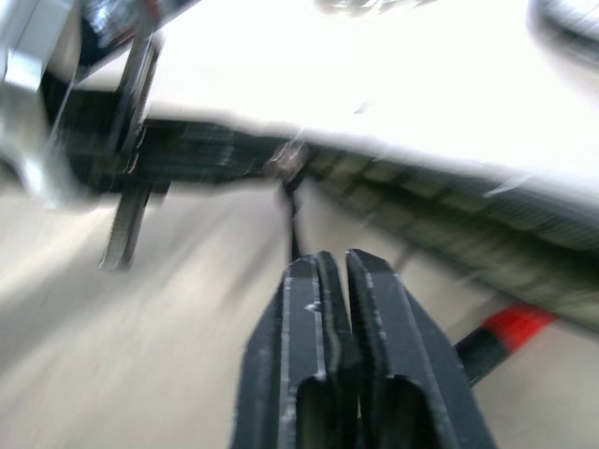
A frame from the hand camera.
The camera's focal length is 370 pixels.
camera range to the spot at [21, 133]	13.0 centimeters.
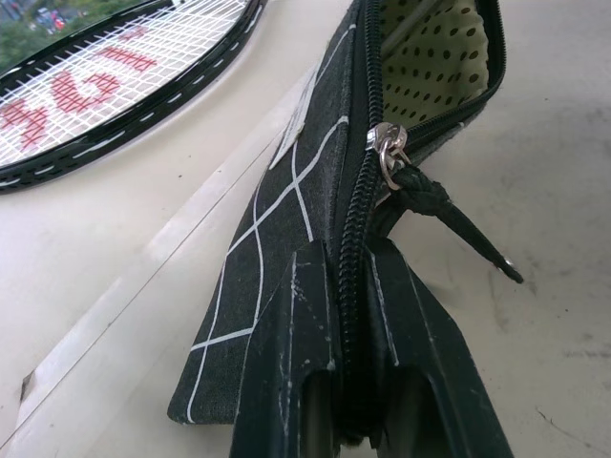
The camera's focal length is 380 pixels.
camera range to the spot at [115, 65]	35.1 centimeters.
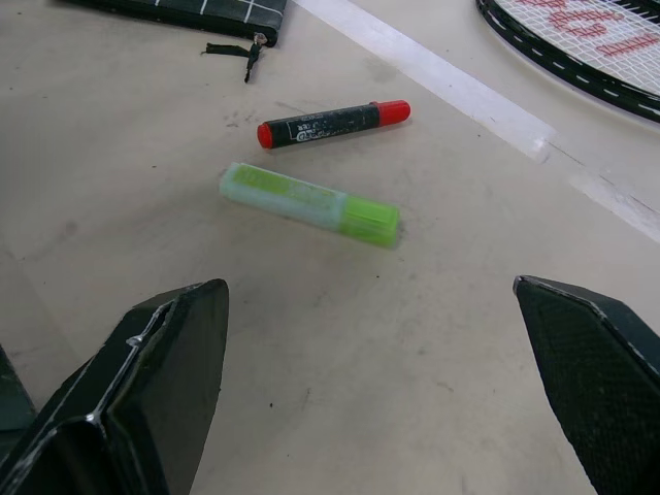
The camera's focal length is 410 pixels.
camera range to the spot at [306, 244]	20.5 centimeters.
